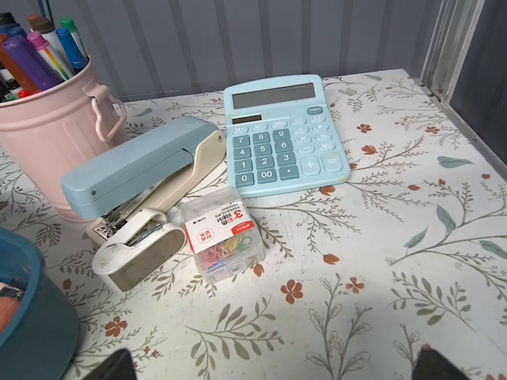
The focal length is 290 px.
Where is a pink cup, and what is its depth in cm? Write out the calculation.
Position in the image: (54, 128)
Endpoints: (16, 162), (101, 84)
Size in the image = √((101 − 16)² + (162 − 84)²) = 115 px
Actual size ≈ 9.0 cm
Depth = focal length × actual size / size in the image = 290 × 9.0 / 115 = 22.7 cm
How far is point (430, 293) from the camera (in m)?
0.202
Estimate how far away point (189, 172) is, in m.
0.287
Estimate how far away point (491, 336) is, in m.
0.180
